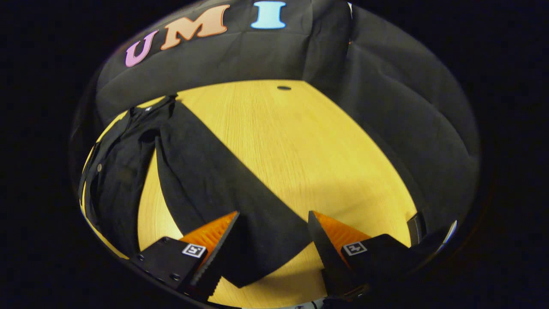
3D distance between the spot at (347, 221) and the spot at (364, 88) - 76.9 centimeters
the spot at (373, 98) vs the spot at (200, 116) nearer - the spot at (200, 116)
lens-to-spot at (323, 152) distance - 23.0 centimeters
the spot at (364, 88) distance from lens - 51.2 centimeters
